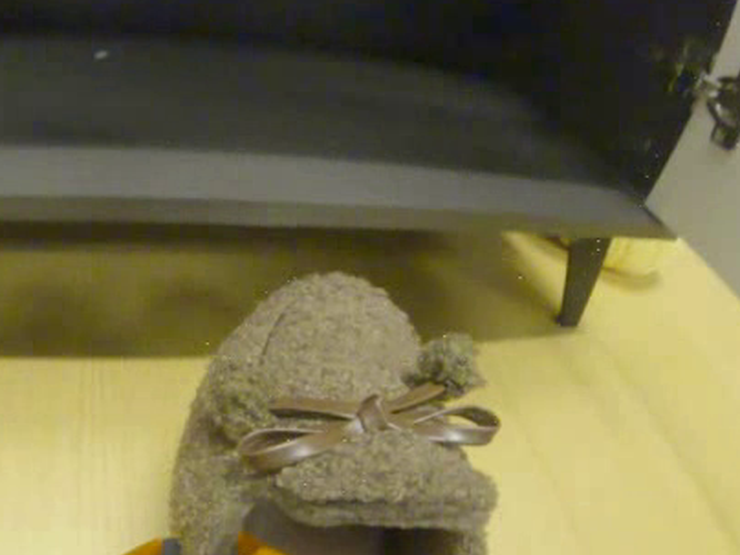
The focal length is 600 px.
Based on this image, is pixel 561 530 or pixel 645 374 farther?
pixel 645 374

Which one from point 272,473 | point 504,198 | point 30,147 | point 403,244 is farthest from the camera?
point 403,244

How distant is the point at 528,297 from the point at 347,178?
0.756 ft

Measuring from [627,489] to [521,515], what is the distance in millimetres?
87

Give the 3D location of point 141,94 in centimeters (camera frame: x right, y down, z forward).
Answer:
(-12.5, -12.1, 30.2)

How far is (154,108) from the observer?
0.29 meters

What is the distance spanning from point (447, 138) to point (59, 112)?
0.758 feet

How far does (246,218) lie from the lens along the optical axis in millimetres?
244

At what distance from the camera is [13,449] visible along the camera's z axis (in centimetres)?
22.8

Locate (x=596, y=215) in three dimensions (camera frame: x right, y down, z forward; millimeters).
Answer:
(138, -40, 333)

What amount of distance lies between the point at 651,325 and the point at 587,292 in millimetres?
118

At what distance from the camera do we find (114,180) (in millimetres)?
224

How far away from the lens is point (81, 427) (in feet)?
0.83

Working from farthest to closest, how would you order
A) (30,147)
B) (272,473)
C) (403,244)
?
(403,244) → (30,147) → (272,473)

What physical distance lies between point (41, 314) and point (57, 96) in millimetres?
146

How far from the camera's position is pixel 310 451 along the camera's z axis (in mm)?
140

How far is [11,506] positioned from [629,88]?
1.557 ft

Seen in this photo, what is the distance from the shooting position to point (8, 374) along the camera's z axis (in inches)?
10.21

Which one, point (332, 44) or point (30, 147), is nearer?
point (30, 147)

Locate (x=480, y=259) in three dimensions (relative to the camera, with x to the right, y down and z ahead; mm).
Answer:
(91, -16, 472)

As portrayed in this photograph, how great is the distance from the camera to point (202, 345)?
1.042 feet

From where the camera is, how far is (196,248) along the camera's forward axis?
0.39 m

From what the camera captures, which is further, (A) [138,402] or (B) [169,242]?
(B) [169,242]
